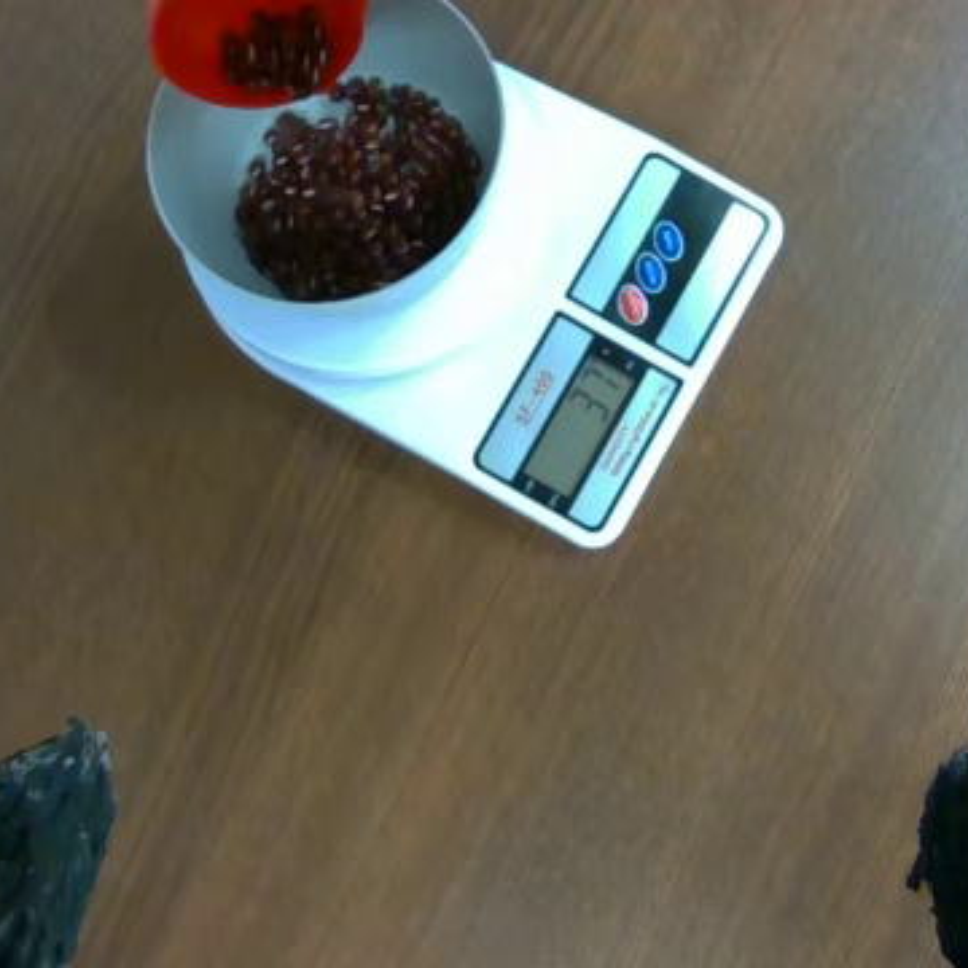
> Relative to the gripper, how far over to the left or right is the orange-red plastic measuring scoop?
left 9.1 cm
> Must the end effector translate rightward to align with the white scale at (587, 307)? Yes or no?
yes
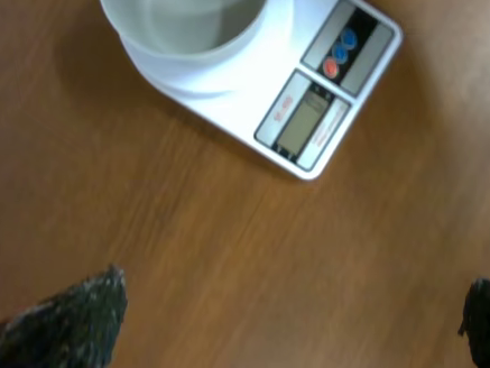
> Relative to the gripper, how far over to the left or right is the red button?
right 2.3 cm
